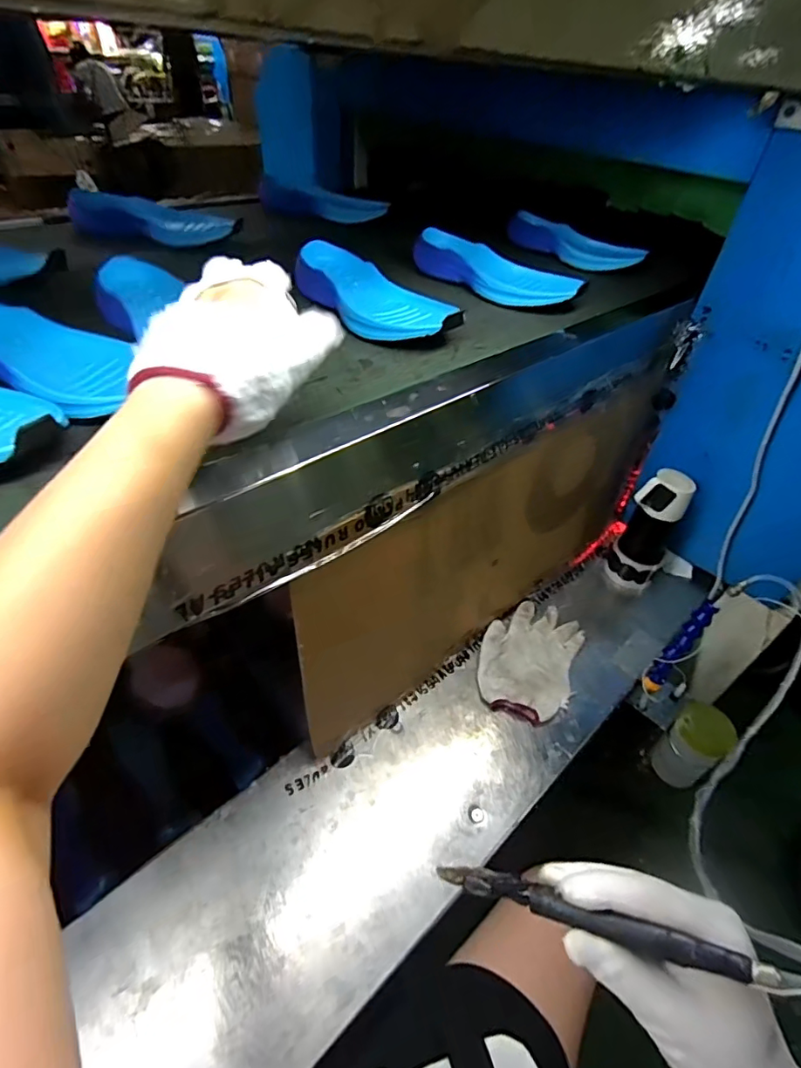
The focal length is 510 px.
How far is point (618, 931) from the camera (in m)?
0.256
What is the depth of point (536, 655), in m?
0.742
